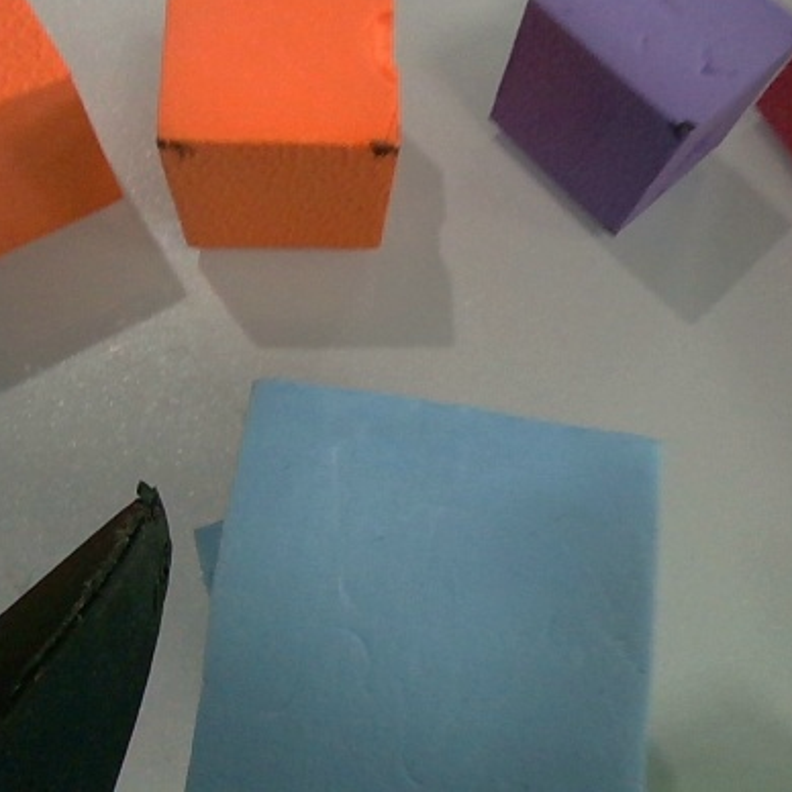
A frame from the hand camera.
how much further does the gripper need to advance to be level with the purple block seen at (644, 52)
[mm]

147 mm

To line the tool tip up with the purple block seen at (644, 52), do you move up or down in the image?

up

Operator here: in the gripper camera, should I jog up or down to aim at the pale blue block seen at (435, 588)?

down

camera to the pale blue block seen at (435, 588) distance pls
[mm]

107 mm

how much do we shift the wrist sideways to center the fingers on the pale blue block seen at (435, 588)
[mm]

5 mm left

